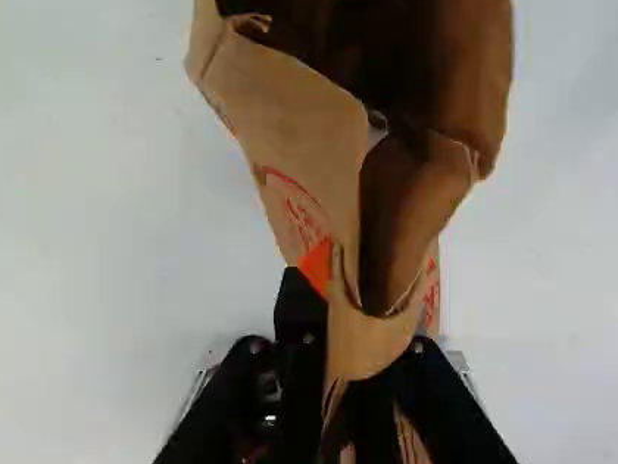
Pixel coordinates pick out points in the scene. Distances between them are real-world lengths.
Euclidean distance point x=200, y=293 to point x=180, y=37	20.3 inches
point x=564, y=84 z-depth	22.2 inches
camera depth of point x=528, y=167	24.9 inches
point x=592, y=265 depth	27.7 inches
